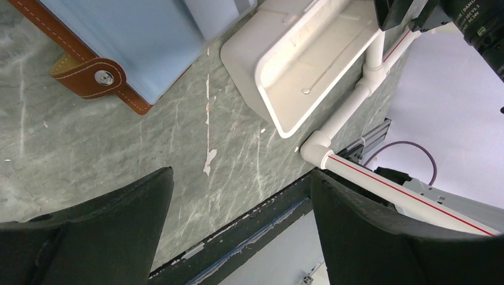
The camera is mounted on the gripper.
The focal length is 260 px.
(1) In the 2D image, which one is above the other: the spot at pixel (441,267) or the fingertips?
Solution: the fingertips
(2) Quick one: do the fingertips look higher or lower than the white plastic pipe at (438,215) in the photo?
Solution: higher
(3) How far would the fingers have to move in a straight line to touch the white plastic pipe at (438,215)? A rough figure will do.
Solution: 30 centimetres
